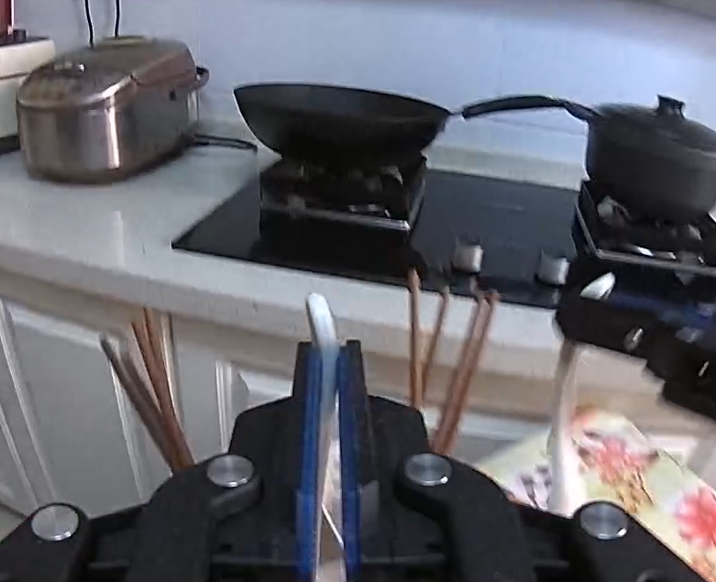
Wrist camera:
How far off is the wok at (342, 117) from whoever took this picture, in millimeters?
around 639 mm

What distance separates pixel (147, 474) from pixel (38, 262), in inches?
around 14.8 in

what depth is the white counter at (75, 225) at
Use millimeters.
around 684 mm

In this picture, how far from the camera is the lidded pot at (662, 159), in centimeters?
around 62.3 cm

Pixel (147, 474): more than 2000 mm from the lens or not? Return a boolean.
false

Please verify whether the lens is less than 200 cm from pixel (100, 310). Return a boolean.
true

